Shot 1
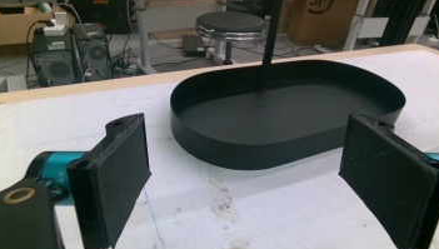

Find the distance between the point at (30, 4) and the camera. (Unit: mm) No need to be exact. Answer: 2083mm
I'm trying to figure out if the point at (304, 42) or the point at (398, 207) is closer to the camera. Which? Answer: the point at (398, 207)
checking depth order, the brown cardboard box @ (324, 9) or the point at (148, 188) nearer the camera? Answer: the point at (148, 188)
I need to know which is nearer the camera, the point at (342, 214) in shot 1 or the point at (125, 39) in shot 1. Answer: the point at (342, 214) in shot 1
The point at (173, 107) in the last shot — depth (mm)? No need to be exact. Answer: 303mm
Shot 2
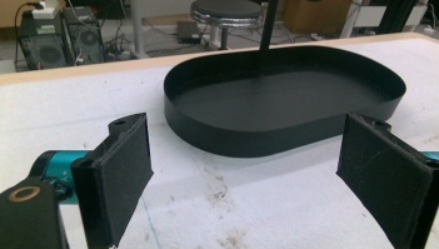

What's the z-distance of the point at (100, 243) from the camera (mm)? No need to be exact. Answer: 75mm
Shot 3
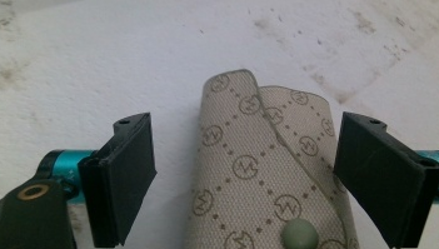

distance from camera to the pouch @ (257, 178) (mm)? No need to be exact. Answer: 100mm
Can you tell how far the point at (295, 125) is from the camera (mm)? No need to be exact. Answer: 108mm
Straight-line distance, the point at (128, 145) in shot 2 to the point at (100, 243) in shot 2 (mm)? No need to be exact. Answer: 29mm
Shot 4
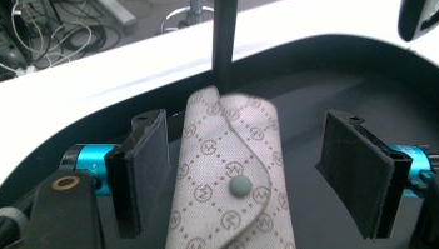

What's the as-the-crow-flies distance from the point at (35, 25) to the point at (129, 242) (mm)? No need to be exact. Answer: 1412mm
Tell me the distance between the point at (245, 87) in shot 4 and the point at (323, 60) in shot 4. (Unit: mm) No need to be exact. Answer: 72mm
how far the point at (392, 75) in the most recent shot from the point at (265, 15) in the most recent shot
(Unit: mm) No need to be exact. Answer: 142mm
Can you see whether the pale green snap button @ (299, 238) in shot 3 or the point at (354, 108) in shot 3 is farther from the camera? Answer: the point at (354, 108) in shot 3
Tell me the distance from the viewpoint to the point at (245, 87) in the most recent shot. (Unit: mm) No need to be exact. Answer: 207mm
